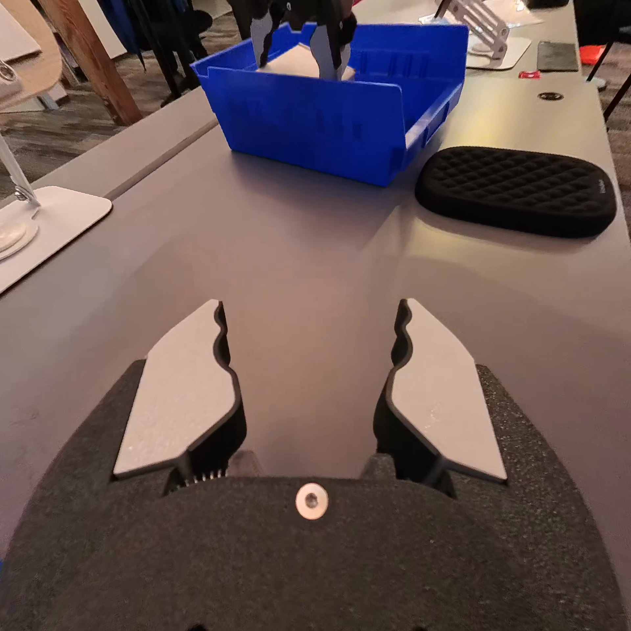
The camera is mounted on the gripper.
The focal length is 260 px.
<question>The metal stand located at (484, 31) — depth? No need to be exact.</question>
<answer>about 58 cm</answer>
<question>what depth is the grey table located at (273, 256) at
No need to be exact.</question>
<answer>about 28 cm</answer>
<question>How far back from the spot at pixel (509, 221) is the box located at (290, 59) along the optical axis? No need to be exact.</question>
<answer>about 12 cm</answer>
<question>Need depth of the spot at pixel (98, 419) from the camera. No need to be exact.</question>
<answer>about 7 cm</answer>
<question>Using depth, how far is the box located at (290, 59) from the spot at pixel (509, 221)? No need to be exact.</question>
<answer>about 38 cm</answer>
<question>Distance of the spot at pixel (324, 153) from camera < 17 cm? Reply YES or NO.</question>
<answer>NO</answer>
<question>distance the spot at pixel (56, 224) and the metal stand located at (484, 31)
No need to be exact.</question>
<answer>about 90 cm</answer>
